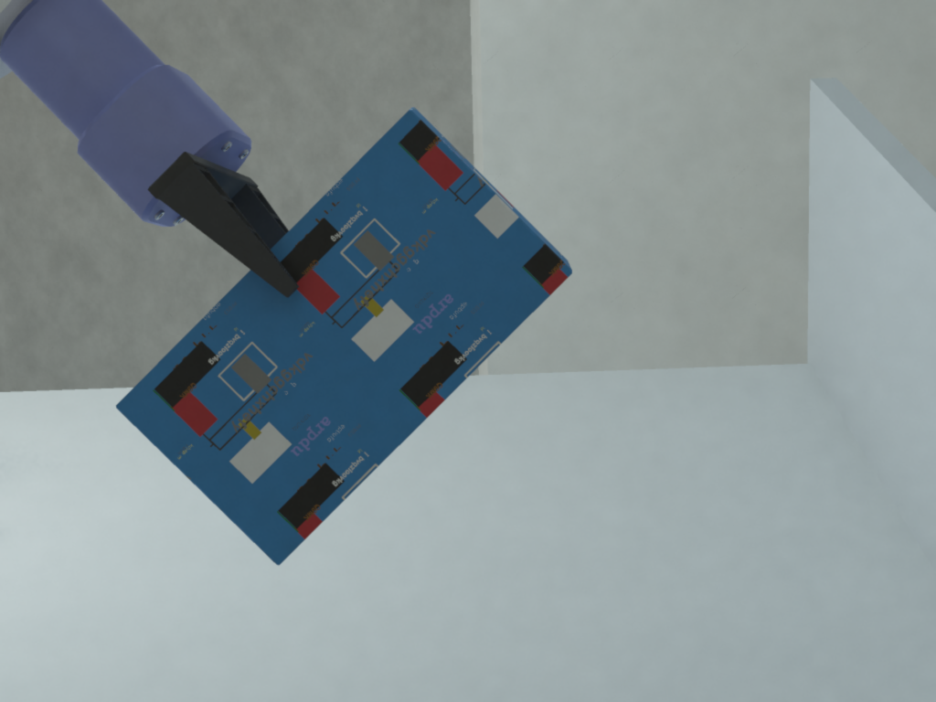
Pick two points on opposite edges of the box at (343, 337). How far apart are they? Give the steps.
Physical size ≈ 17.2 cm
Endpoints: (196, 485), (494, 187)
Apparent size = √((494 − 196)² + (485 − 187)²) = 421 px
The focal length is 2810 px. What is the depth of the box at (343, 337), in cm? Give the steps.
Distance = focal length × physical size / apparent size = 2810 × 17.2 / 421 = 114.8 cm
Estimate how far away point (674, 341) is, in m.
2.615
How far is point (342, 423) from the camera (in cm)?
114.7
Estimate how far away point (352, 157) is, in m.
4.145
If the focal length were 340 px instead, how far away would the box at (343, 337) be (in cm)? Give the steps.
Distance = focal length × physical size / apparent size = 340 × 17.2 / 421 = 13.9 cm
